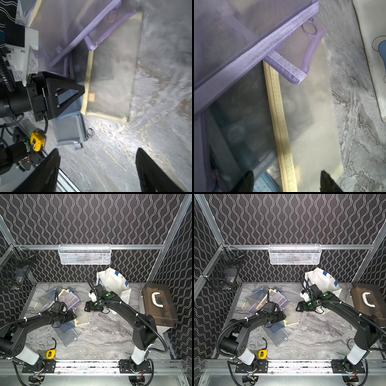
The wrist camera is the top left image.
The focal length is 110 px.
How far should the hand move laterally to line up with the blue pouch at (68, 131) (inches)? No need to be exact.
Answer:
Left by 4 in
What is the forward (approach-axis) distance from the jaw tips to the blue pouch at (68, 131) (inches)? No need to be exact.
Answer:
7 in
